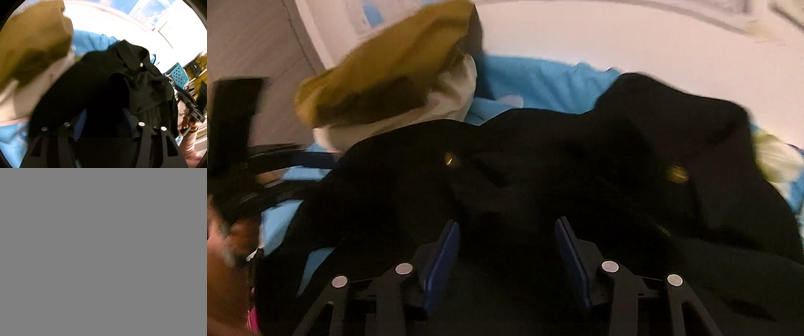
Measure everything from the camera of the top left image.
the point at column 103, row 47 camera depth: 0.269 m
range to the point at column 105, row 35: 0.240 m
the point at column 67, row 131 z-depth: 0.063 m
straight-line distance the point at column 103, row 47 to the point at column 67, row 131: 0.287 m
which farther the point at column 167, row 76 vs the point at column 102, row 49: the point at column 167, row 76
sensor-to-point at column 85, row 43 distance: 0.235 m
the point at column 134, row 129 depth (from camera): 0.071 m
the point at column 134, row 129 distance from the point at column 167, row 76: 0.912 m
